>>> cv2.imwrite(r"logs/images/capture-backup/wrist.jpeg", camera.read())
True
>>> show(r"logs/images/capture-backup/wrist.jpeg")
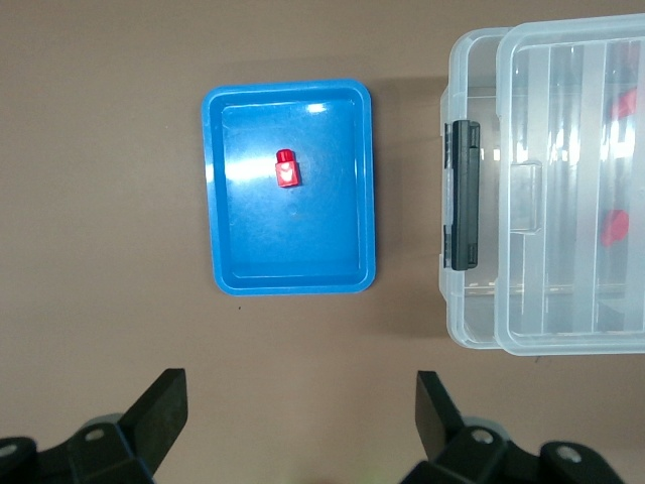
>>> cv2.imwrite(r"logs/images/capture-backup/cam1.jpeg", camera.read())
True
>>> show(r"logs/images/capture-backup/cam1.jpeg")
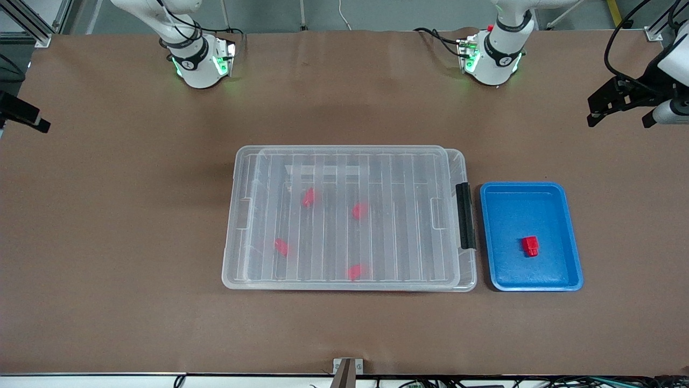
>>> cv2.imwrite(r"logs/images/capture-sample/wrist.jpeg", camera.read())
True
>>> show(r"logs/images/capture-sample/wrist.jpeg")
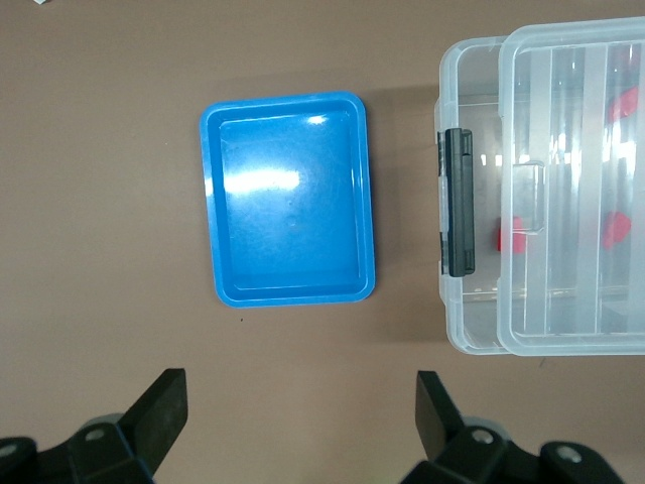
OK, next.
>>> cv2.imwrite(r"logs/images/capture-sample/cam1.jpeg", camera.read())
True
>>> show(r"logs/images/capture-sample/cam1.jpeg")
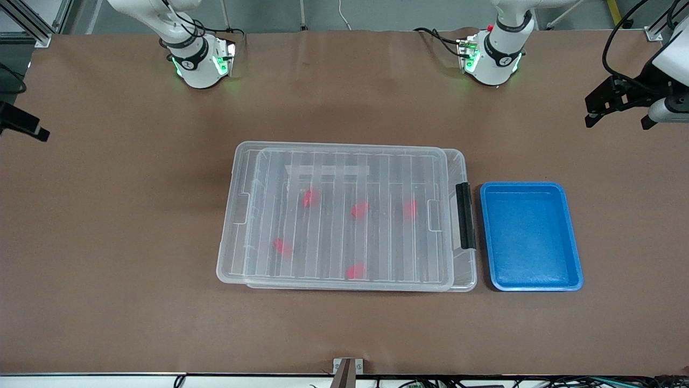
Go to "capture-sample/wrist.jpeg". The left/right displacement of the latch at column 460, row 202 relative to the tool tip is 171 mm right.
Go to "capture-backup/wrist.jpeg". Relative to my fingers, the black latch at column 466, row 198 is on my right.
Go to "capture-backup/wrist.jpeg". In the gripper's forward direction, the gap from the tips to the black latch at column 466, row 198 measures 311 mm.
